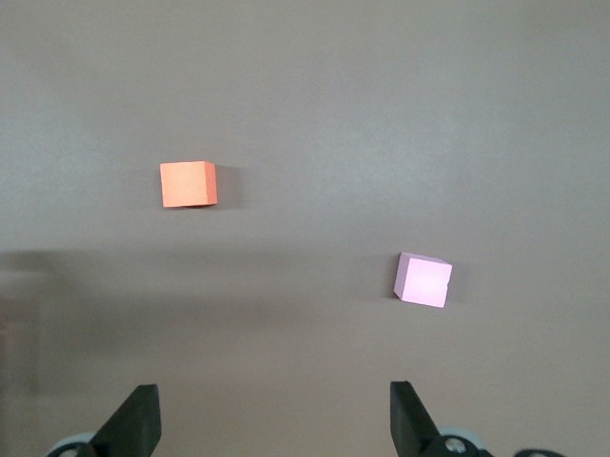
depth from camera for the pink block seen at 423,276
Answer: Close to 0.540 meters.
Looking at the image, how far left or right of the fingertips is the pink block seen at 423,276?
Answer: It's 0.181 meters to the right.
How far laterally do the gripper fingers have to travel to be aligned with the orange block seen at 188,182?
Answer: For the orange block seen at 188,182: 0.140 meters to the left.
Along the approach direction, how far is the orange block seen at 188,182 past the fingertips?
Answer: 0.387 meters.
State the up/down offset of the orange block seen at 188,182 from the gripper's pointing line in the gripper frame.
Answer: Jog 0.100 meters up.
